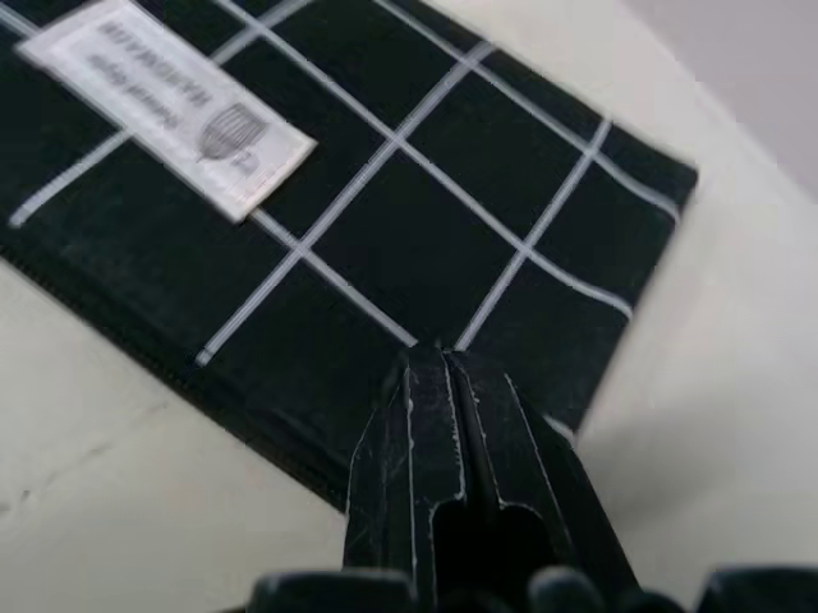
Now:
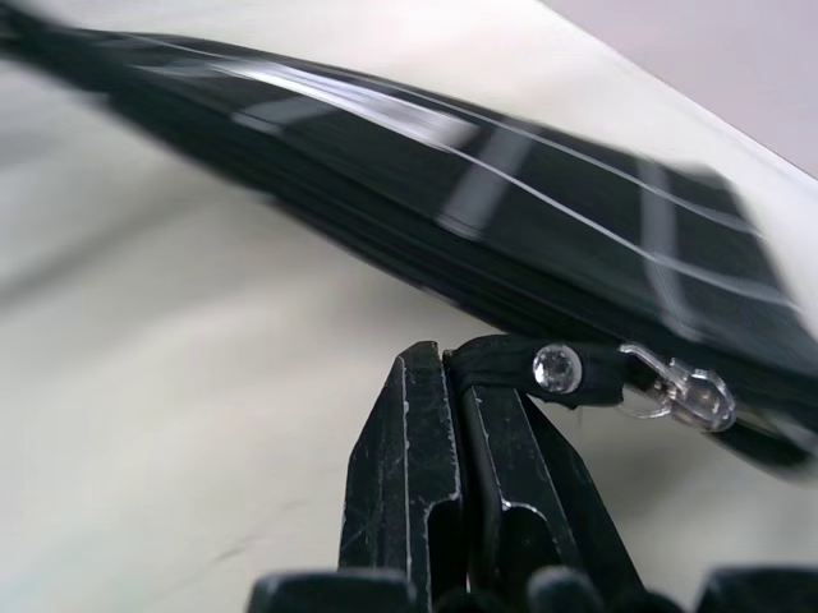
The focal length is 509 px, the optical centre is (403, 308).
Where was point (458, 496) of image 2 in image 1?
on the gripper
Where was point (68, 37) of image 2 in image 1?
out of view
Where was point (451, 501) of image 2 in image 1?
on the gripper
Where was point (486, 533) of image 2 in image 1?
on the gripper
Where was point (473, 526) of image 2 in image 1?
on the gripper
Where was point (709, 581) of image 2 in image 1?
on the gripper
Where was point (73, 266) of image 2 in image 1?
out of view
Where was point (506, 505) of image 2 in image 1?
on the gripper
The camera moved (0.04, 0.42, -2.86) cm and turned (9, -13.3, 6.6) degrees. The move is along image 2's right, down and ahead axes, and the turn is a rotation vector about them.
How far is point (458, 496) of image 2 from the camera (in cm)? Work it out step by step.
Match in image 1: it moves with the camera, so can't triangulate
Estimated depth ≈ 5.9 cm
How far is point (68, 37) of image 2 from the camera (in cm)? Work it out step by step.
Match in image 1: out of view, so can't triangulate
Estimated depth ≈ 12.9 cm
